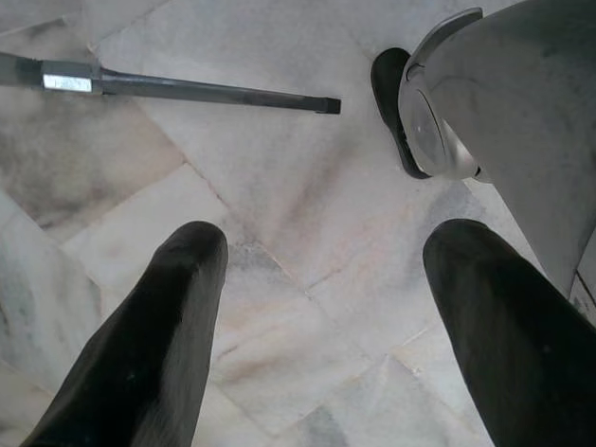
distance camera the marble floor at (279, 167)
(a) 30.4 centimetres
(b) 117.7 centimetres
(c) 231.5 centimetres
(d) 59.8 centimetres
d
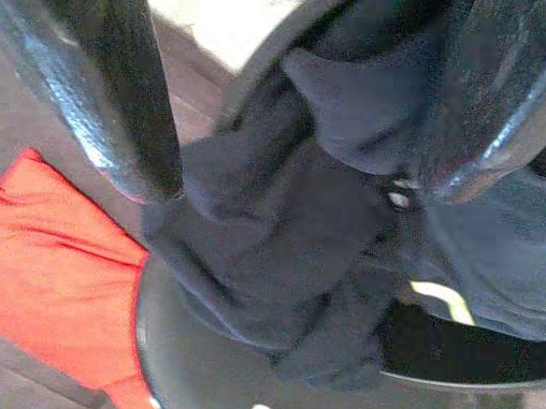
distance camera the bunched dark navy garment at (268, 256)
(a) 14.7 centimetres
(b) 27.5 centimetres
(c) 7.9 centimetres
b
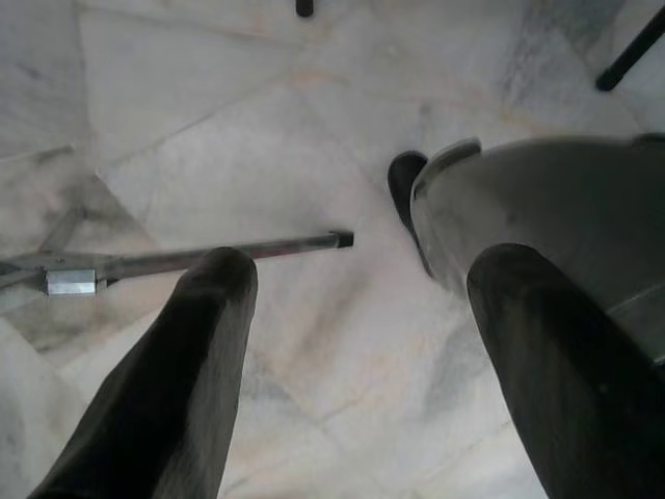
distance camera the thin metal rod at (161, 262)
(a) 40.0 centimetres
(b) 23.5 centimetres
a
